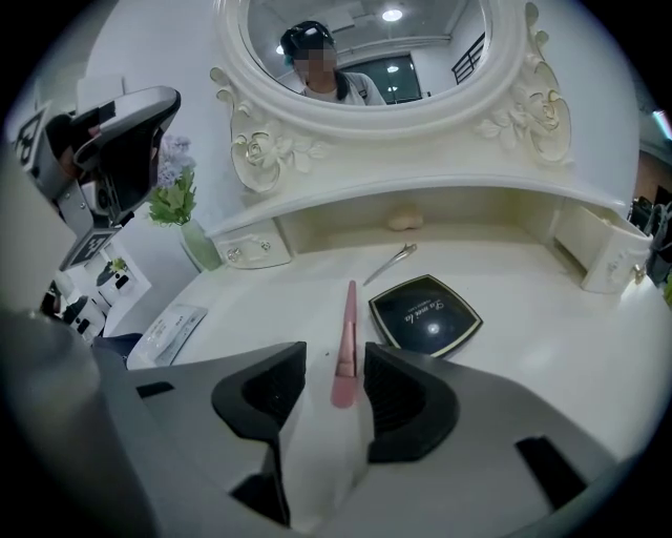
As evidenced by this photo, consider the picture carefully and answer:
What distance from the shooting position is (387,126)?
7.01 inches

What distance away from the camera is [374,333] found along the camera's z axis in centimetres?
11.8

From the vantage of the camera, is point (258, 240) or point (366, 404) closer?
point (366, 404)

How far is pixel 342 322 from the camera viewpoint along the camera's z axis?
0.135 metres

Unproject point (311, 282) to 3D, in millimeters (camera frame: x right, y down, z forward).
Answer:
(-33, 20, 192)

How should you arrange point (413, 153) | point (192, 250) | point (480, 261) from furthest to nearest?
point (192, 250)
point (413, 153)
point (480, 261)

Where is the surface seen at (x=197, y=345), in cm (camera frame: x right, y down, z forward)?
(-17.2, 9.8, 14.6)

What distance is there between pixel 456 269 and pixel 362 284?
10.2 cm

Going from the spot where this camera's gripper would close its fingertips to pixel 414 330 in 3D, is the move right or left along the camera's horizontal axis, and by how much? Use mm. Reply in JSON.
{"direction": "right", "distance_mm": 57}

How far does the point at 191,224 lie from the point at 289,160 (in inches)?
10.06

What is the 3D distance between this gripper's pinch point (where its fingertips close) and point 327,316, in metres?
0.038

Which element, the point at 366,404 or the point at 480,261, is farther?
the point at 480,261

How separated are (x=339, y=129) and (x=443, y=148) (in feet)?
0.526

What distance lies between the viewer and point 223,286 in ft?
0.812

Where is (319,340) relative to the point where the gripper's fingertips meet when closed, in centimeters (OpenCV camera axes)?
(-0.8, 1.0, 1.8)

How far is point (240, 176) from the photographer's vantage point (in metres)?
0.285

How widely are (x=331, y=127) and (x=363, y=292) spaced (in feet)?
0.798

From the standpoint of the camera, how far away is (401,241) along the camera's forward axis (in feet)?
0.709

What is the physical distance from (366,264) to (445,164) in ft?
0.663

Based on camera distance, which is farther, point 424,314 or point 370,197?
point 370,197

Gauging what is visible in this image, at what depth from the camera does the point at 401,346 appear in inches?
3.50

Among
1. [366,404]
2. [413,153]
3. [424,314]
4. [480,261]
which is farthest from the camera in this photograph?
[413,153]

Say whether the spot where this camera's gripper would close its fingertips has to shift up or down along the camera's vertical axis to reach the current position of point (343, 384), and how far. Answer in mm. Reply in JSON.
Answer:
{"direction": "down", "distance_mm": 25}

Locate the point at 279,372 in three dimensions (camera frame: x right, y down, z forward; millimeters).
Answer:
(-29, 52, 67)

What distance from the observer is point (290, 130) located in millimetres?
217

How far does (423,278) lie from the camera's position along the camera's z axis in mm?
128

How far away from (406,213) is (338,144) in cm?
15.6
